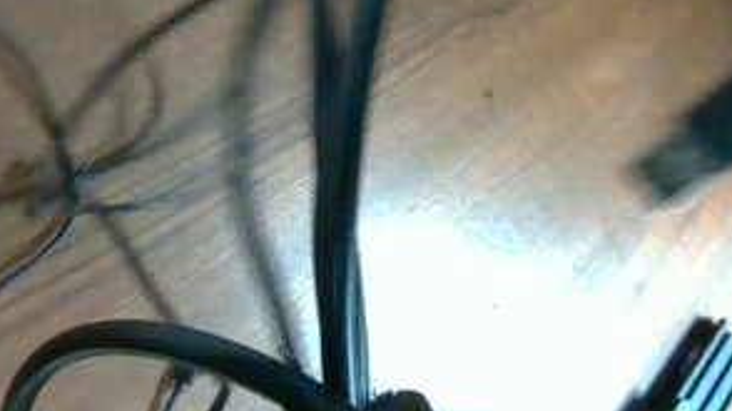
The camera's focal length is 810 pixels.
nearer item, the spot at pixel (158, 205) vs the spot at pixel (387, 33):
the spot at pixel (158, 205)
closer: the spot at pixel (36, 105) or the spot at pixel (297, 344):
the spot at pixel (36, 105)
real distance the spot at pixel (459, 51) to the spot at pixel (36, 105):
28 centimeters
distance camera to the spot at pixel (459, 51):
54 centimeters
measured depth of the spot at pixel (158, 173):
41 centimeters
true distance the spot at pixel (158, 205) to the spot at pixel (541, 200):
29 centimeters
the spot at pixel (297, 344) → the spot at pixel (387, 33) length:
20 centimeters
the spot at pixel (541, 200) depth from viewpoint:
58 centimeters
